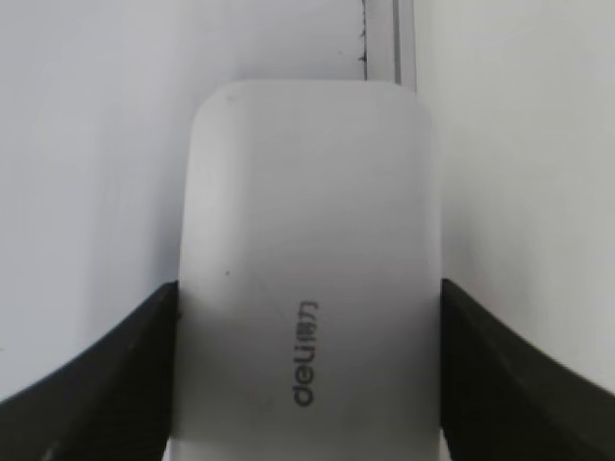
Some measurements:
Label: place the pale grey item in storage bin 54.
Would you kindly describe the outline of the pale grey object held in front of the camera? It looks like a rectangle with rounded corners.
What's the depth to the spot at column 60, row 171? 17.4 centimetres
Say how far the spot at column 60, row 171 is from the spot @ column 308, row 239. 11.5 centimetres
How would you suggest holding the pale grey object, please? Grip it gently by opposite sides.
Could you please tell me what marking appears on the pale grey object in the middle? It has the word "deli" and the Chinese characters "得力" printed in dark lettering.
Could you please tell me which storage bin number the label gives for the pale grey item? Bin 54.
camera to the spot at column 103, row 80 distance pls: 17.9 centimetres
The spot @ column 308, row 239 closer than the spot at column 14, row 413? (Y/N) N
